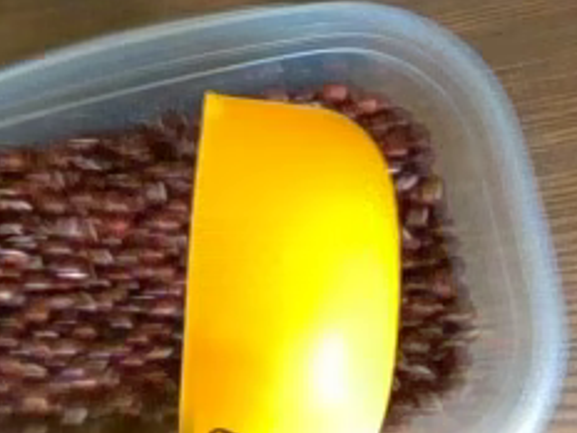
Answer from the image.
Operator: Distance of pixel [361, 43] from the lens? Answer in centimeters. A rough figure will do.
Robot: 19 centimeters
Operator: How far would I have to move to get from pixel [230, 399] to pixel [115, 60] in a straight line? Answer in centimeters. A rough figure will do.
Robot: 10 centimeters
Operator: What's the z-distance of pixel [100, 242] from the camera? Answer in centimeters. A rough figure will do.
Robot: 21 centimeters
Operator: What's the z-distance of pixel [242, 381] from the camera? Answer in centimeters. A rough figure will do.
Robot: 10 centimeters
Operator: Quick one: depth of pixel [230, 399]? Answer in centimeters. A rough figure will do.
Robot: 10 centimeters
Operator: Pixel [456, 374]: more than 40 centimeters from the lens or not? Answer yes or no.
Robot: no
